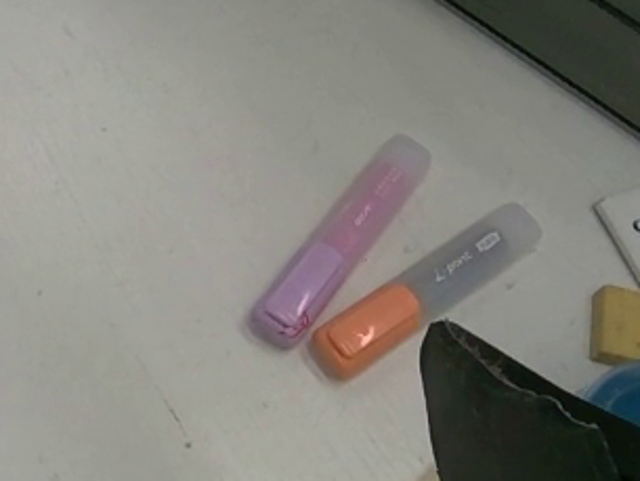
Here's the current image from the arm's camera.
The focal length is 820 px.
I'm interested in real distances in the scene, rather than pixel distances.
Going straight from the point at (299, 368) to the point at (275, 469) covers 4.3cm.
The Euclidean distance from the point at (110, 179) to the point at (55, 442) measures 12.1cm.
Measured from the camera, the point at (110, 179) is 36.8cm away.
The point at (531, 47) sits 42.7cm from the camera.
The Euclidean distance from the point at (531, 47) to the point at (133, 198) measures 21.5cm.
